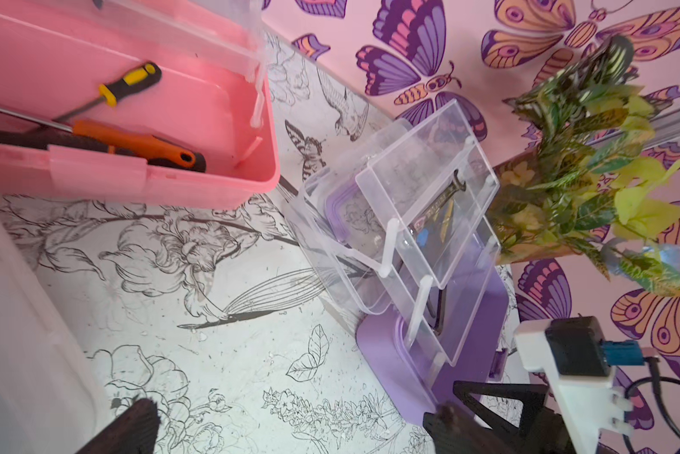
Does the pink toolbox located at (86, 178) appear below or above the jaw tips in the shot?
Above

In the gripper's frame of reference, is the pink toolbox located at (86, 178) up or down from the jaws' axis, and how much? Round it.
Up 2 inches

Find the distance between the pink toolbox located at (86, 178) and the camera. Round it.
7 inches

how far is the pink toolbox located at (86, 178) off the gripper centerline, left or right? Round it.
Left 5 inches

